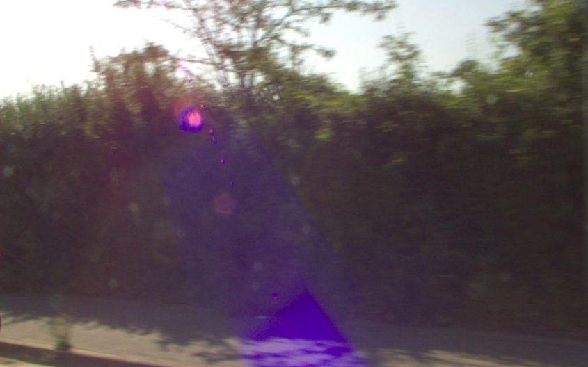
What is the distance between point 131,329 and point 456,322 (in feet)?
11.7

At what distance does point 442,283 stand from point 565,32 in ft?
10.3

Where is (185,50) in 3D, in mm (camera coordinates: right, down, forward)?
(-1900, -2228, 11838)

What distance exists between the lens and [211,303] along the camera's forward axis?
8.77 m

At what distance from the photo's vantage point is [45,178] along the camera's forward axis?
10705 millimetres

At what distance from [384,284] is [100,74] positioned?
5374mm

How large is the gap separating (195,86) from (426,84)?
360 cm

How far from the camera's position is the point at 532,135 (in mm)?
7320

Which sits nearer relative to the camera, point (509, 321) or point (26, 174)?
point (509, 321)

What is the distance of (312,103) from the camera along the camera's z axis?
9.21 m

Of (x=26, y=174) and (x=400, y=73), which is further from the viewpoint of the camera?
(x=26, y=174)

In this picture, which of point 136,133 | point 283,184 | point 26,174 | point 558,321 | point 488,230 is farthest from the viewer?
point 26,174

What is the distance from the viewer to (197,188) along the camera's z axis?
9.37m

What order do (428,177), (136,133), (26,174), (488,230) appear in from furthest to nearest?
1. (26,174)
2. (136,133)
3. (428,177)
4. (488,230)

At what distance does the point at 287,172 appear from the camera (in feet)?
29.1

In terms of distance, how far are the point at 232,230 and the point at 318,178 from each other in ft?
4.90

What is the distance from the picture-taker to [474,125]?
26.5ft

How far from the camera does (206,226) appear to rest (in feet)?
30.9

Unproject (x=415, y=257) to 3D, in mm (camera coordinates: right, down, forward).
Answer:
(1337, 800, 7744)

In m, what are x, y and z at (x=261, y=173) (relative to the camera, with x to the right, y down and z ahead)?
(-0.44, -0.12, 9.12)

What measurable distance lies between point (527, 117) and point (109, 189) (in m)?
5.87

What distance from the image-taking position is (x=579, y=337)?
22.4ft

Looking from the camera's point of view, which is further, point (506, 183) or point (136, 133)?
point (136, 133)
